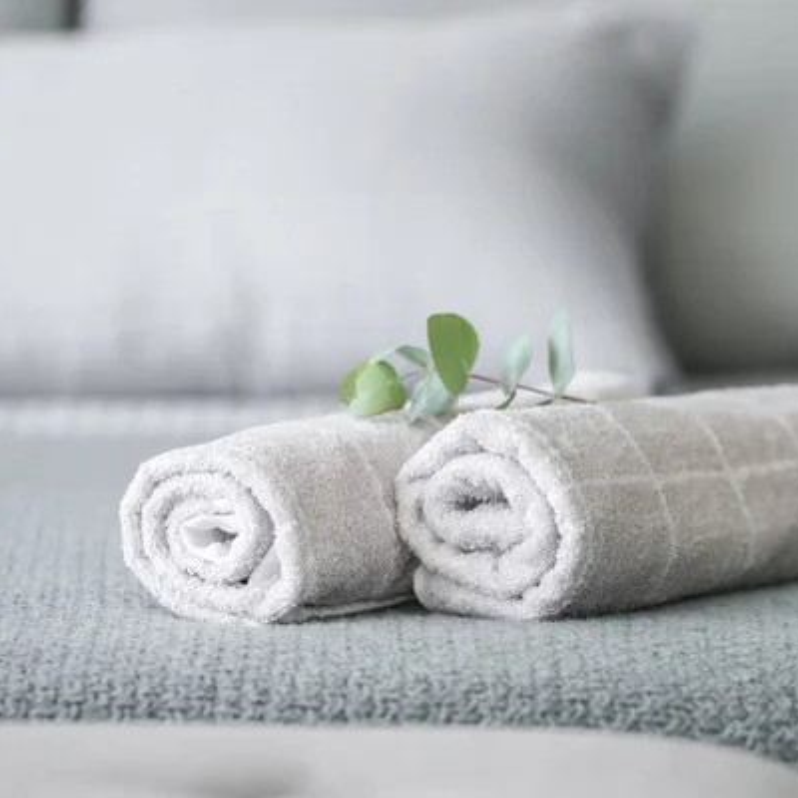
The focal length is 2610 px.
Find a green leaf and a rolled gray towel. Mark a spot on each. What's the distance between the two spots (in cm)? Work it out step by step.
Green leaf: pixel (561, 352), depth ≈ 161.0 cm
Rolled gray towel: pixel (669, 497), depth ≈ 149.6 cm
Gap in the image plane ≈ 10.3 cm
Depth gap = 161.0 - 149.6 = 11.4 cm
Distance = √(gap in the image plane² + depth gap²) = √(10.3² + 11.4²) = 15.4 cm
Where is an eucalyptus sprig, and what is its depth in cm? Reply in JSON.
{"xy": [453, 370], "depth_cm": 156.7}
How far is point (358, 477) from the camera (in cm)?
148.9
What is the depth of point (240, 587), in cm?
146.6
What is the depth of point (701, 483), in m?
1.522
